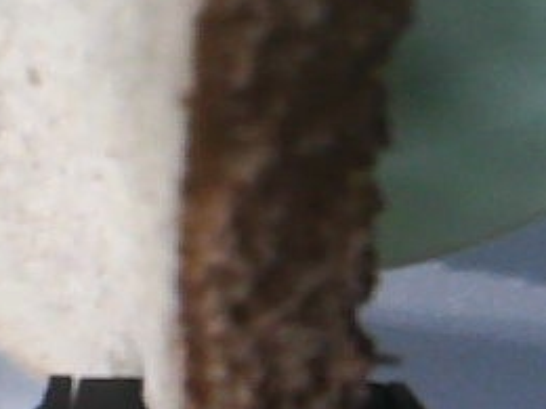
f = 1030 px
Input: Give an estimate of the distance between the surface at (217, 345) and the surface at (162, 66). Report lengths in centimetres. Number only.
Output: 2.5
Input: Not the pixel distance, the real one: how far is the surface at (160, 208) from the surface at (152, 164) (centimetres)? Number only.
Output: 0.8
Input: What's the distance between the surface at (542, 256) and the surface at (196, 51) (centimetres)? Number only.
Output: 8.4
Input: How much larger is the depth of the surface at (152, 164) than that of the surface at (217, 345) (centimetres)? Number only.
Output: 2.0
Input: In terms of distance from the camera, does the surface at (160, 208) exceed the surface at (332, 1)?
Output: Yes
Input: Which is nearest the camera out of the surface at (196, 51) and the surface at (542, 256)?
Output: surface at (196, 51)
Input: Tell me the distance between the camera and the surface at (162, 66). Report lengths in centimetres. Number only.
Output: 8.4
